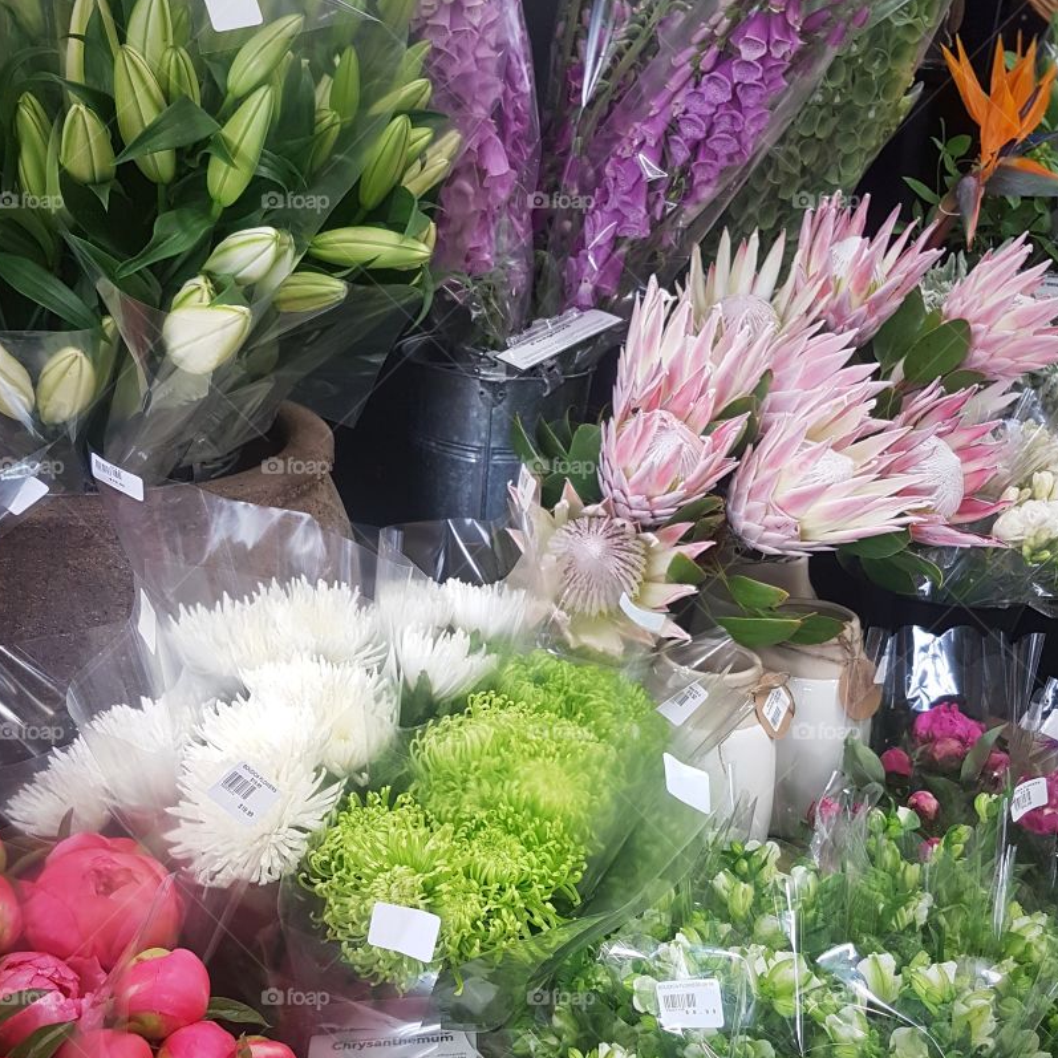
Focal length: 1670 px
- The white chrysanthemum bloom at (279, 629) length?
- 12.1 cm
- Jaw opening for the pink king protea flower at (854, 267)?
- 11.8 cm
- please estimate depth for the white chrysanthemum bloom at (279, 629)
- 96.3 cm
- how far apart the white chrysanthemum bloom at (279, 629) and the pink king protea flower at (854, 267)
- 52.0 cm
